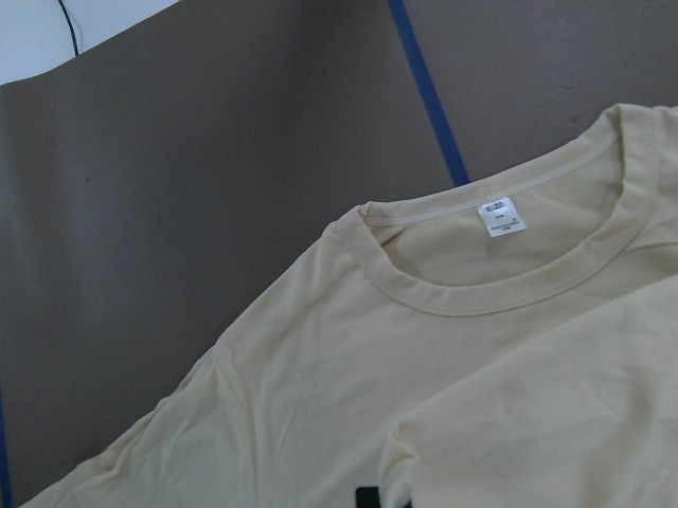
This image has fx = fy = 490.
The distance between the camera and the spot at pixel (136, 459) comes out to 34.3 cm.
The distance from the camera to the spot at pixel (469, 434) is 23.1 cm.
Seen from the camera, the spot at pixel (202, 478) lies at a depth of 32.3 cm.
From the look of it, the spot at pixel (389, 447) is 22.4 cm from the camera.
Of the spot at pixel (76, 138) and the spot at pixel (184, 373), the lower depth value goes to the spot at pixel (184, 373).
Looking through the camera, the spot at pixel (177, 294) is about 35.9 cm away.
